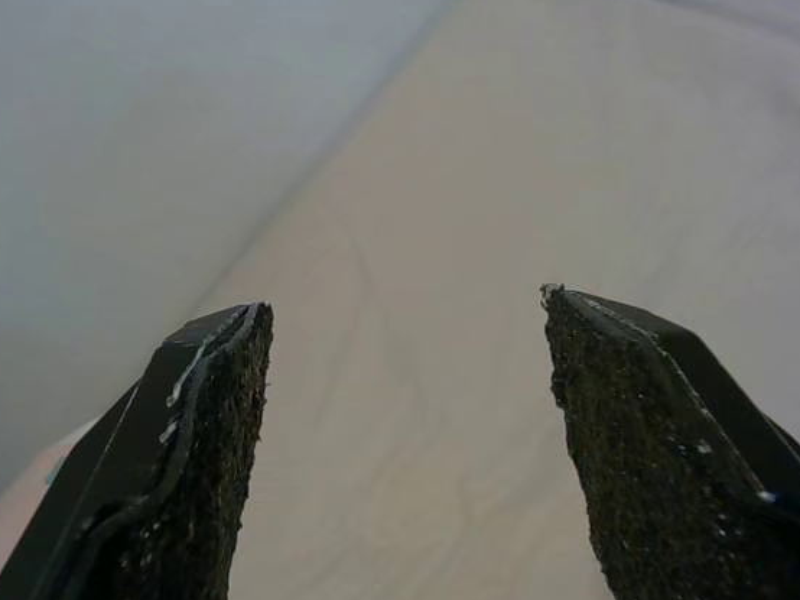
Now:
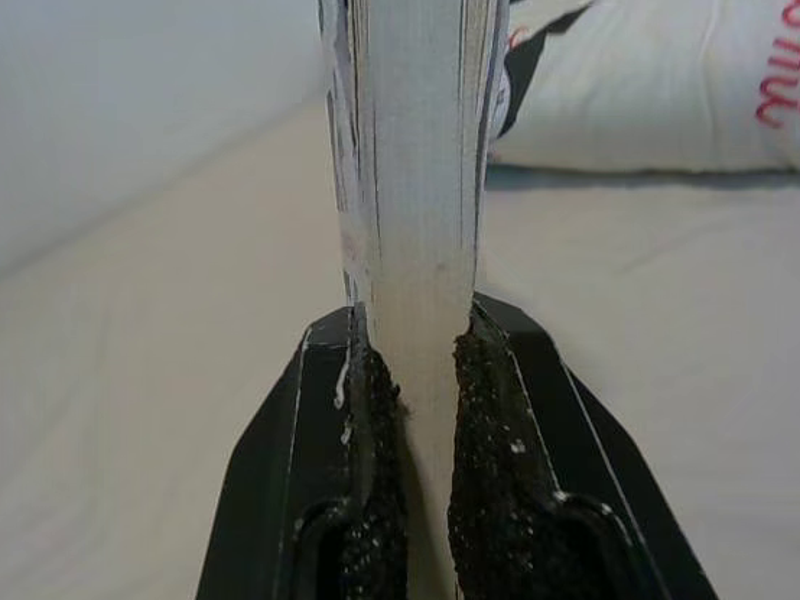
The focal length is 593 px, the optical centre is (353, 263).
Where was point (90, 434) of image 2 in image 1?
[383, 345]
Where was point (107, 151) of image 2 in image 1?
[287, 109]
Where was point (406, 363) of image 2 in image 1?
moved
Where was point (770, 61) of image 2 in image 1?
out of view
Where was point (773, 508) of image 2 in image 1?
out of view
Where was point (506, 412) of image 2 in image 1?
on the gripper
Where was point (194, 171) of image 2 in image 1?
[371, 98]
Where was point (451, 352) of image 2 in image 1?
moved
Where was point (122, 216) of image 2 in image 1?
[320, 165]
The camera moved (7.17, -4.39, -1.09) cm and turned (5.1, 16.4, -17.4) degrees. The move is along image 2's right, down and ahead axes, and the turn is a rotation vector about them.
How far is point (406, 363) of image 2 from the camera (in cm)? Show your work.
In image 1: it moved, so can't triangulate
Depth by eye ≈ 7.9 cm
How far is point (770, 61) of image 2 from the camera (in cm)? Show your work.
In image 1: out of view, so can't triangulate
Depth by eye ≈ 32.5 cm
